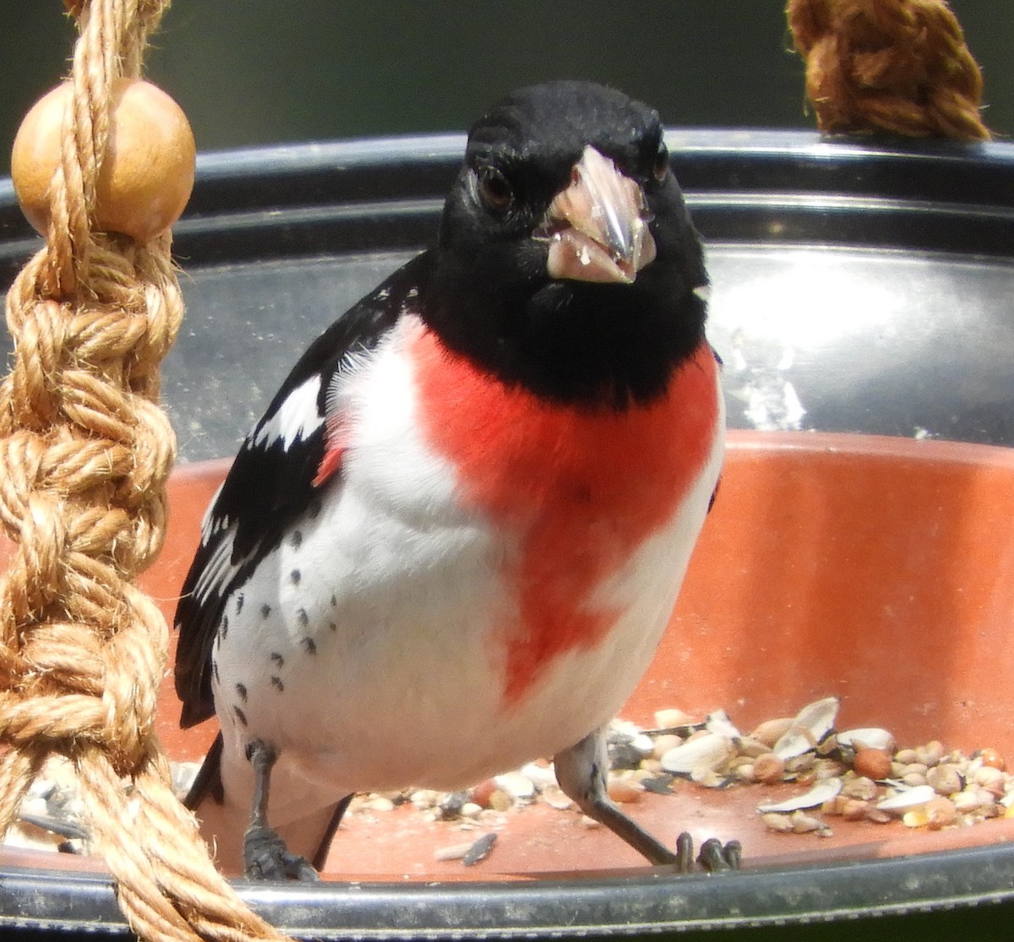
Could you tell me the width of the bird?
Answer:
6.9 centimeters
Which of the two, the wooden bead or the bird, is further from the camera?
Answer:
the bird
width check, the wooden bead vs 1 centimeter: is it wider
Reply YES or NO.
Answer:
YES
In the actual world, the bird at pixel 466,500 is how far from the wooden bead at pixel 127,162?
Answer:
8.2 centimeters
